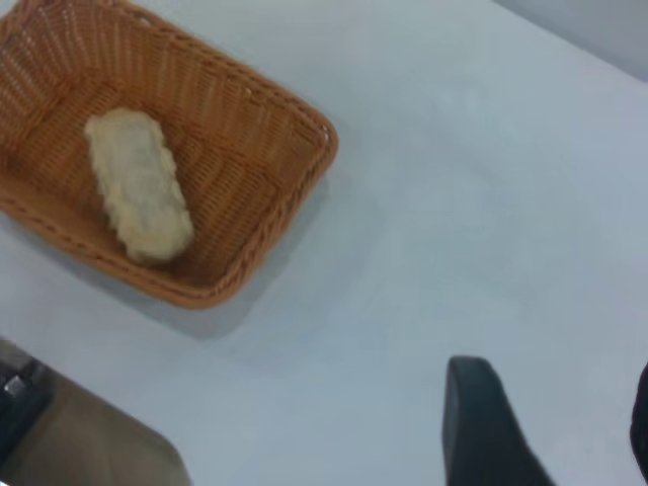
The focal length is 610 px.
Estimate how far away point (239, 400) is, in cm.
50.5
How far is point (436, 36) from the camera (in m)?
0.653
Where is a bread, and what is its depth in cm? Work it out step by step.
Position in the image: (137, 188)
Endpoints: (102, 196), (175, 175)
Apparent span = sqrt((175 - 102)^2 + (196 - 175)^2) = 76 px
Actual span: about 6.0 cm
Depth = focal length * actual span / apparent span = 610 * 6.0 / 76 = 48.2 cm
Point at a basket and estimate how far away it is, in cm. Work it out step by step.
Position in the image: (293, 171)
Endpoints: (72, 254), (195, 39)
Apparent span = sqrt((195 - 72)^2 + (254 - 39)^2) = 248 px
Actual span: about 20.7 cm
Depth = focal length * actual span / apparent span = 610 * 20.7 / 248 = 50.9 cm
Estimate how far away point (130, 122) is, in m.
0.521
